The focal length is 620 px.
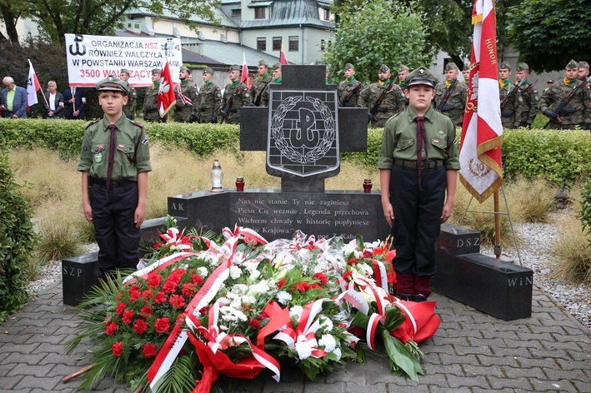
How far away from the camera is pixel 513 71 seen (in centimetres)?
3706

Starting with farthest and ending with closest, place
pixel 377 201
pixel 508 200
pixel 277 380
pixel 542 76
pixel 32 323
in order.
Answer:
pixel 542 76 > pixel 508 200 > pixel 377 201 > pixel 32 323 > pixel 277 380

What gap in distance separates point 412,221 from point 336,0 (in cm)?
2732

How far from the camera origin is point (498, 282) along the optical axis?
16.8 feet

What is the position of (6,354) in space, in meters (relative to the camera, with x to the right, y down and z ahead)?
(-2.05, 1.12, 4.38)

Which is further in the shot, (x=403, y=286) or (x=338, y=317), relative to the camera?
(x=403, y=286)

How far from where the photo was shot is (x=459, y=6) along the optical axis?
92.7 ft

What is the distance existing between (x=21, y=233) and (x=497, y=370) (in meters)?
3.98

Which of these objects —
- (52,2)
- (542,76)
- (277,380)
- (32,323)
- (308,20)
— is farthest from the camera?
(308,20)

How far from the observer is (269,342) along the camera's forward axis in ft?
13.0

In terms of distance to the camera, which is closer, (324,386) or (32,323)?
(324,386)

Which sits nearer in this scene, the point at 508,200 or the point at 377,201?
the point at 377,201

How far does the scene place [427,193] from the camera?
4964 millimetres

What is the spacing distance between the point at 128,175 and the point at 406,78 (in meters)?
2.41

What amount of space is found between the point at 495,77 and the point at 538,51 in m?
11.3

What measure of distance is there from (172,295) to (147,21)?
50.2 m

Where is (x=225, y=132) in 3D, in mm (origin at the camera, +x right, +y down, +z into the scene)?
(-1335, -1215, 11785)

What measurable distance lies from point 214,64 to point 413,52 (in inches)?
1333

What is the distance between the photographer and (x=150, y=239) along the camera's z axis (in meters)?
5.92

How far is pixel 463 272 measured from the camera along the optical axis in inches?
218

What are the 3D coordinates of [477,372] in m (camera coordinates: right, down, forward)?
(1.21, 1.18, 4.13)

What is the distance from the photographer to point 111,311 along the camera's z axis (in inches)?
168

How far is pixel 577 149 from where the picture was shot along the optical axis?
366 inches
